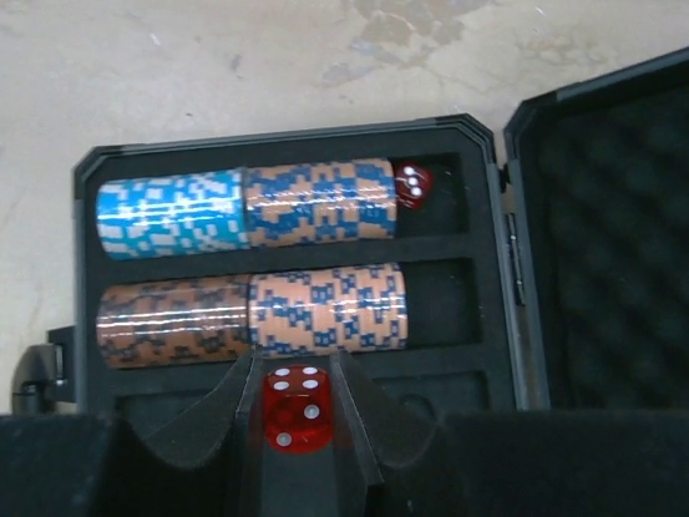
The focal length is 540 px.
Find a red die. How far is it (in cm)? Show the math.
Pixel: (413, 177)
Edge pixels: (413, 163), (413, 208)
Size in pixels = 208 − 163 = 45 px
Real size ≈ 2.2 cm
Distance = focal length × real size / size in pixels = 540 × 2.2 / 45 = 26.4 cm
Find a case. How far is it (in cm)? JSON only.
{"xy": [626, 295], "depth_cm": 23.2}
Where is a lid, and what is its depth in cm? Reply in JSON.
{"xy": [665, 168], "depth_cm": 22.2}
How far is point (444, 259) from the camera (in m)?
0.254
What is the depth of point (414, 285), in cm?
26.7
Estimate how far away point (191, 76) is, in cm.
32.9
